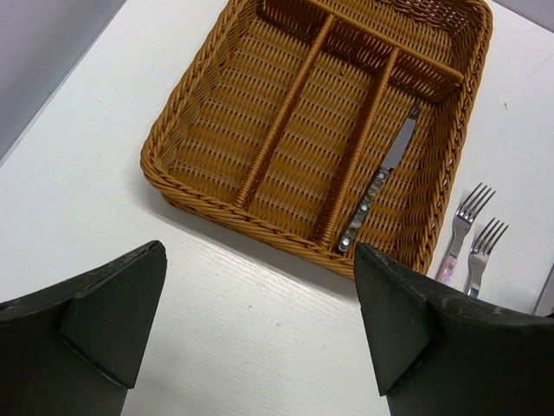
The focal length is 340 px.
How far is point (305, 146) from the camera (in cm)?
39.5
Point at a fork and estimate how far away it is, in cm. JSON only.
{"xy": [470, 208], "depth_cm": 41.8}
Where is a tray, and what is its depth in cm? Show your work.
Location: (268, 142)
Opposite edges: (183, 75), (459, 151)
Size in pixels = √((459 − 183)² + (151 − 75)²) = 286 px
Real size ≈ 30.0 cm
Depth = focal length × real size / size in pixels = 340 × 30.0 / 286 = 35.7 cm
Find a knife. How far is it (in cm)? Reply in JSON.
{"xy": [393, 158], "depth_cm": 40.6}
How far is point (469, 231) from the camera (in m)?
0.412
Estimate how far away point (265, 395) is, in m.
0.331
